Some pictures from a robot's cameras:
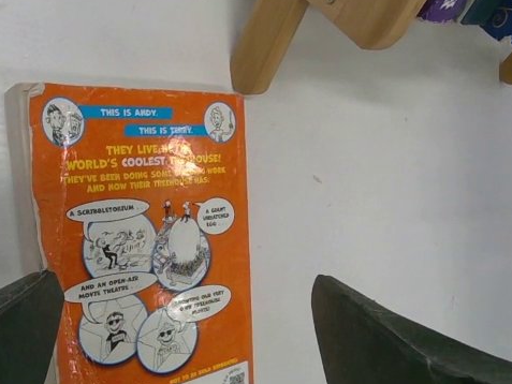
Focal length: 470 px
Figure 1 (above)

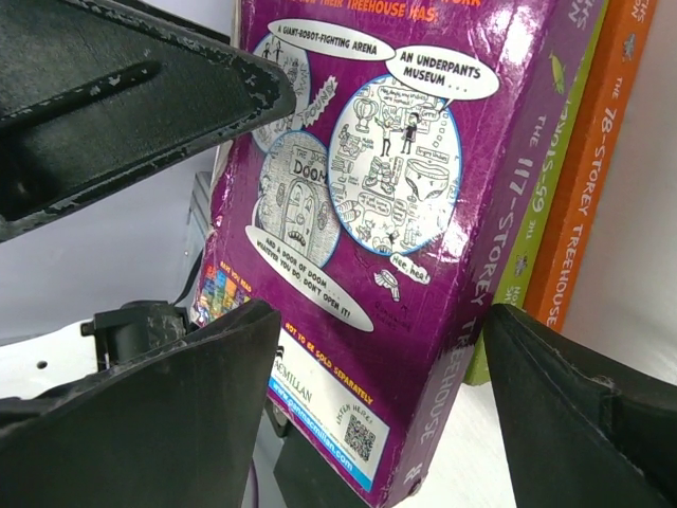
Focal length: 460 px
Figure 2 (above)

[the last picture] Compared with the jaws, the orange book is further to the right in the image.
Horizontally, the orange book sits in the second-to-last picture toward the left.
